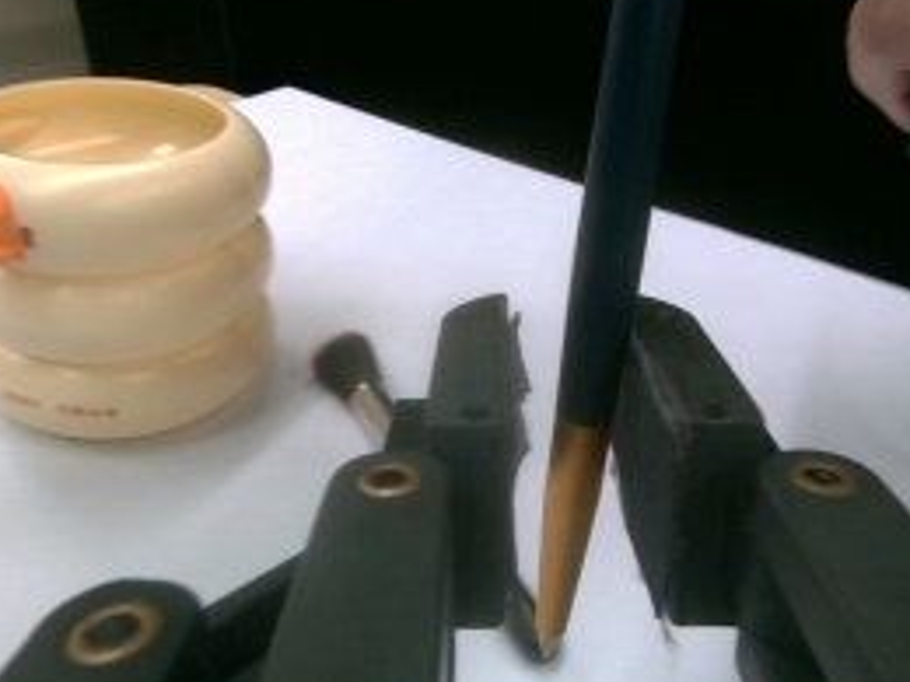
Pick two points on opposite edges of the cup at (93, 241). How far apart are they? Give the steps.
Physical size ~ 12.7 cm
Edges: (87, 78), (101, 438)
Size in the image = sqrt((101 - 87)**2 + (438 - 78)**2) = 360 px
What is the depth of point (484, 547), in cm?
7.9
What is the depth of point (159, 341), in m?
0.237
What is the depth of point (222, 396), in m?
0.267
